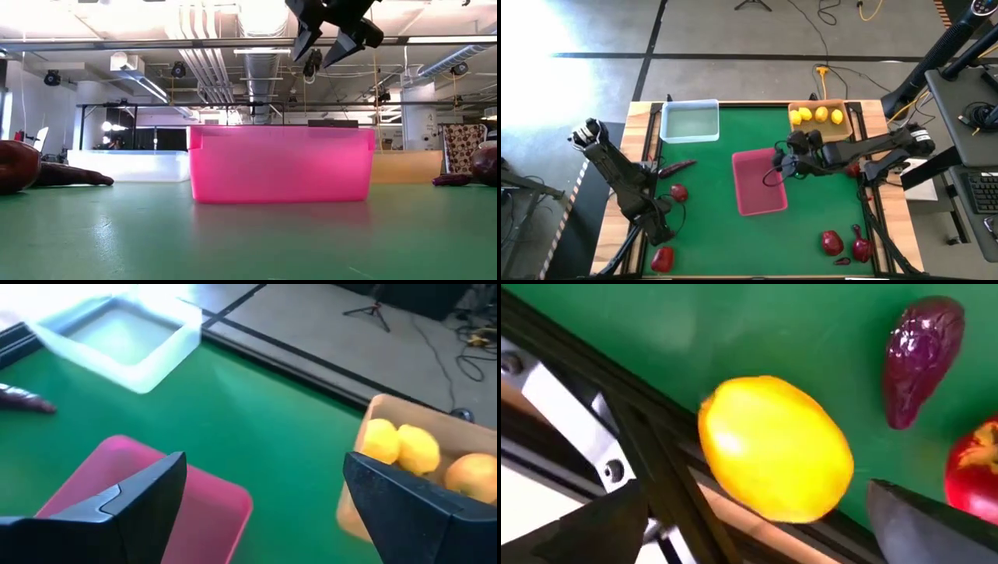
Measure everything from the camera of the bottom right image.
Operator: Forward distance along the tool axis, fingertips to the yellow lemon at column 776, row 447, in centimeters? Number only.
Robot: 1.2
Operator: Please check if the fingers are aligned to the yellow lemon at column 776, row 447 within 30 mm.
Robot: Yes
